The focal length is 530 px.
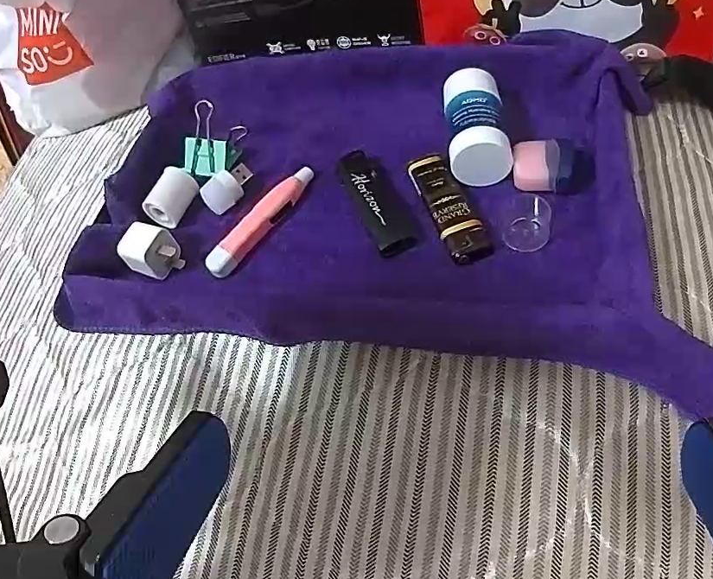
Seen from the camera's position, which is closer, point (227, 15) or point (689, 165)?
point (689, 165)

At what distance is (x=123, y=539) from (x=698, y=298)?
0.272 m

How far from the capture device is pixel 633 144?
300mm

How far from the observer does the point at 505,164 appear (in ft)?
0.942

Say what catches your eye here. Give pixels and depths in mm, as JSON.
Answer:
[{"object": "white-and-blue bottle", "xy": [477, 125], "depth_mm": 283}, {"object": "grey cylinder", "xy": [168, 199], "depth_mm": 332}, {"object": "white charger plug", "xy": [144, 246], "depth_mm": 309}, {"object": "green binder clip", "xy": [209, 154], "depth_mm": 358}, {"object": "purple towel", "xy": [360, 301], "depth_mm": 241}, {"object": "brown-gold tube", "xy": [451, 210], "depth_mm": 286}]

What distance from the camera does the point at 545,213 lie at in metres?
0.281

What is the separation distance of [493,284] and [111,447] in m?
0.236

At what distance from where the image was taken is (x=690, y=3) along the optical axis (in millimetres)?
270

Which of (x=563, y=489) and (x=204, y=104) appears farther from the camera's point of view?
(x=204, y=104)

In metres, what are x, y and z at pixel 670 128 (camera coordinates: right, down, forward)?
(0.209, -0.110, 0.300)

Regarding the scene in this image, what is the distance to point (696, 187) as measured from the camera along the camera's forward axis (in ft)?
0.888

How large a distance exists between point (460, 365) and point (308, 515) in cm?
10.3

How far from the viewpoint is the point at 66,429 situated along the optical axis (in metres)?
0.292

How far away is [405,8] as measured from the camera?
0.363 m

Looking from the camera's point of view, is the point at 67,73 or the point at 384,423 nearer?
the point at 384,423

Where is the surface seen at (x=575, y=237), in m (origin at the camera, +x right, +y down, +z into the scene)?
(0.118, -0.028, 0.268)

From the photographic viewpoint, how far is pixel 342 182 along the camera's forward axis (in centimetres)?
33.2

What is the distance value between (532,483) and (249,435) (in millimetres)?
140
